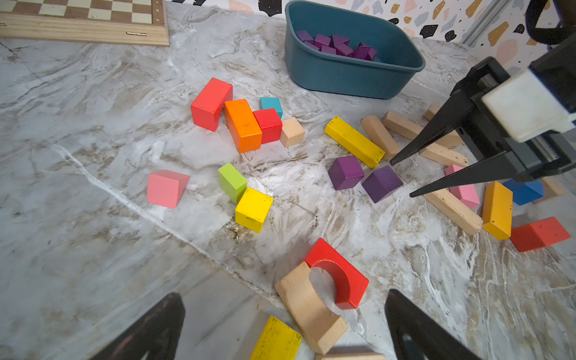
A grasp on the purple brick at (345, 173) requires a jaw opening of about 3.9 cm.
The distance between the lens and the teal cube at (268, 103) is 29.4 cm.
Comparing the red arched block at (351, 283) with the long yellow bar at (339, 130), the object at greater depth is the long yellow bar.
